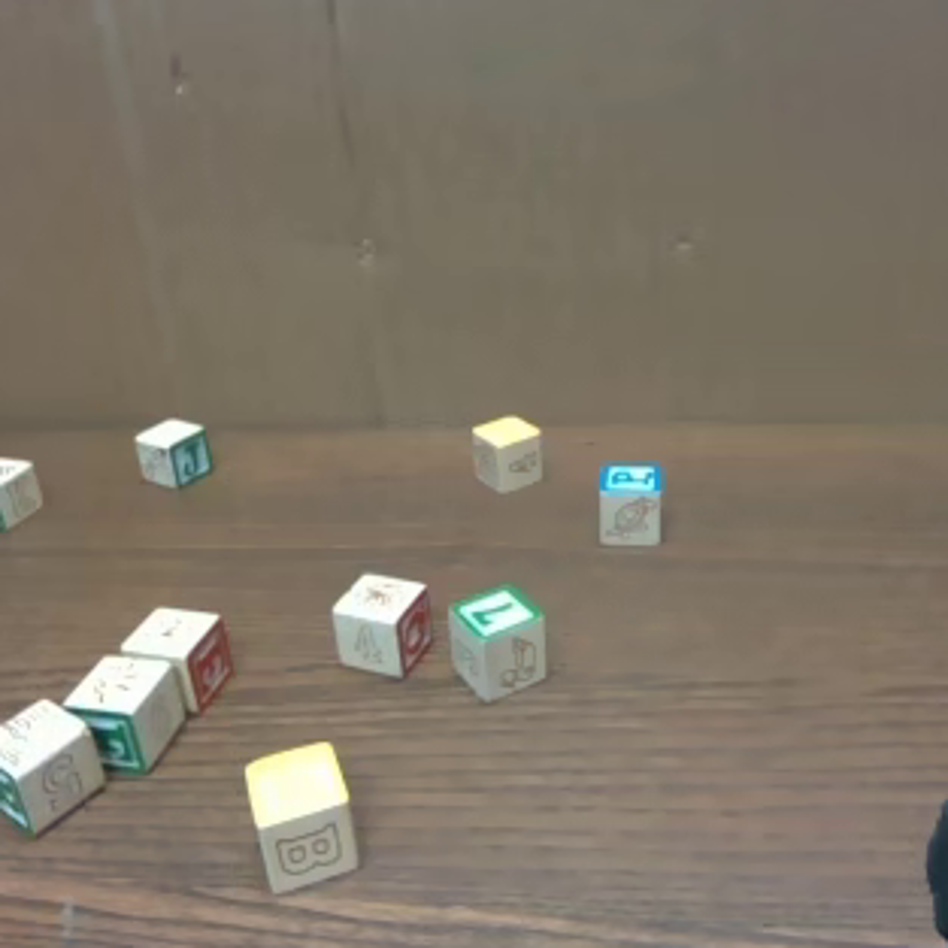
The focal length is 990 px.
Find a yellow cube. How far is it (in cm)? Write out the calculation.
Position in the image: (298, 810)
Opposite edges: (288, 748), (316, 881)
Size in pixels = √((316 - 288)² + (881 - 748)²) = 136 px
Physical size ≈ 4.3 cm
Distance from the camera = focal length × physical size / size in pixels = 990 × 4.3 / 136 = 31.3 cm
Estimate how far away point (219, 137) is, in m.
0.587
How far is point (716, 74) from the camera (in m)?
0.529
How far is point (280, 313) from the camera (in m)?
0.630
